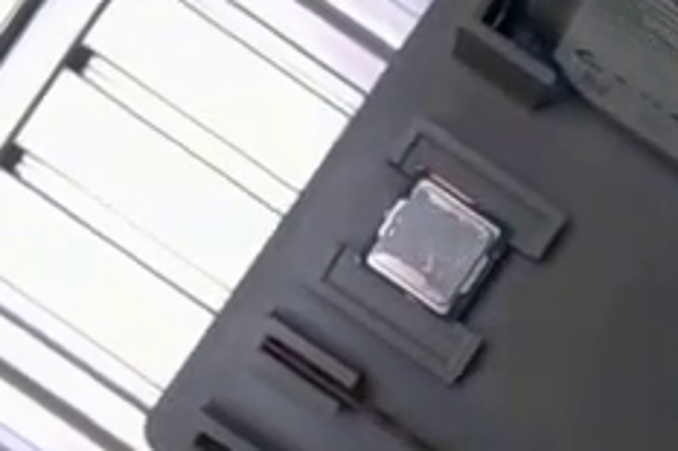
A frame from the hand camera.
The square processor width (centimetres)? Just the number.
3.6

